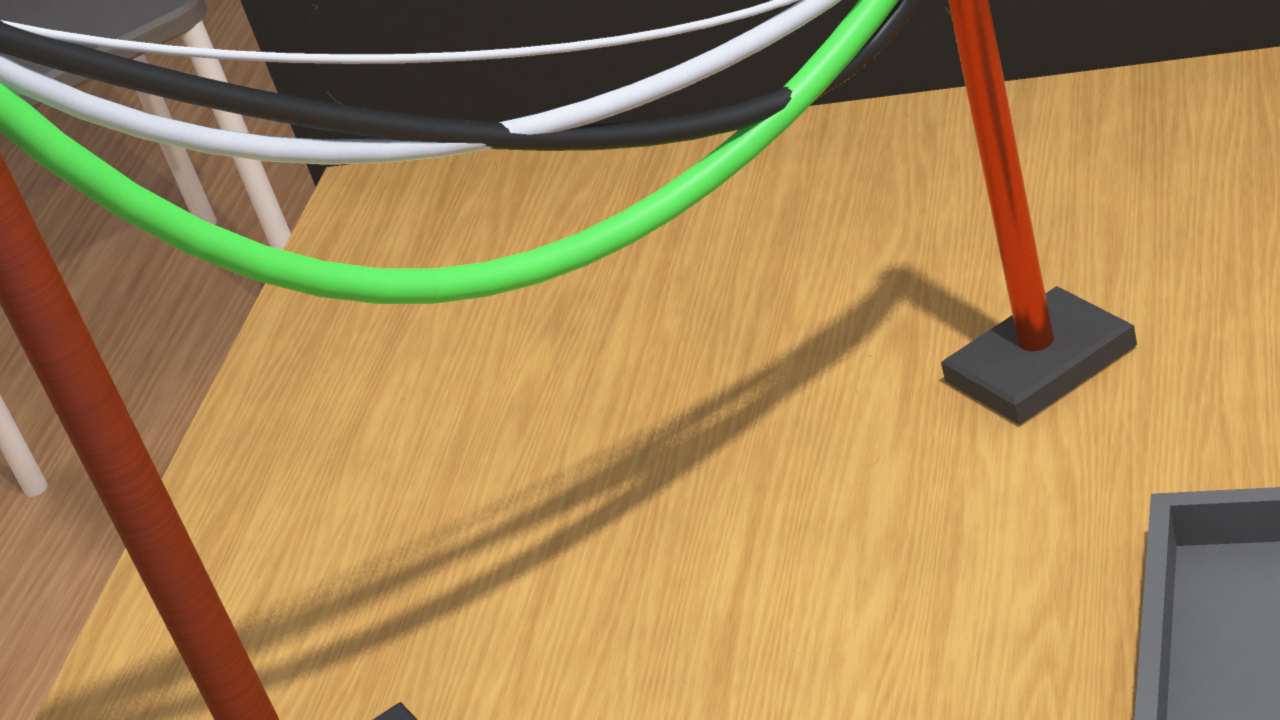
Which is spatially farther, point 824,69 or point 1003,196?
point 1003,196

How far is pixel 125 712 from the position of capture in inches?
40.02

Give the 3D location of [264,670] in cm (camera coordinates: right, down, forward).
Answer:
(-16.5, 13.7, 101.5)

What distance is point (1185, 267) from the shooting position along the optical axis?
1076mm

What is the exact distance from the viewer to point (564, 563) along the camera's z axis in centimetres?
102.0

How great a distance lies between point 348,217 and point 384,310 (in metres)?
0.110

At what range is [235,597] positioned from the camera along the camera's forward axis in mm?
1062

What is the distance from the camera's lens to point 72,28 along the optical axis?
254.9 cm

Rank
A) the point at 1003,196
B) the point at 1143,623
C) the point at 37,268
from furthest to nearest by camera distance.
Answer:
the point at 1003,196 → the point at 1143,623 → the point at 37,268

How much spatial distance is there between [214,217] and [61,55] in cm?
238.1

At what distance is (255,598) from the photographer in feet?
3.470

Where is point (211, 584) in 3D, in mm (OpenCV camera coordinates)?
(-155, 81, 835)

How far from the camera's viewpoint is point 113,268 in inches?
120.21

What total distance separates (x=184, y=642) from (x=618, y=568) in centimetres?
23.2

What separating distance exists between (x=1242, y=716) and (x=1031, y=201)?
1.225ft

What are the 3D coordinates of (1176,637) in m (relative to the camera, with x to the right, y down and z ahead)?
(0.206, 0.106, 0.885)

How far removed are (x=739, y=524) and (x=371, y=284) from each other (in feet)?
0.832

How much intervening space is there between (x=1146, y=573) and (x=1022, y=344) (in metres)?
0.172

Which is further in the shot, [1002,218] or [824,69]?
[1002,218]

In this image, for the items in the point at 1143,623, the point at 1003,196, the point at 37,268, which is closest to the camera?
the point at 37,268

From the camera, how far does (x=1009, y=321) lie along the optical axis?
3.453 ft

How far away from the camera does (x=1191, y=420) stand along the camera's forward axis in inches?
38.90
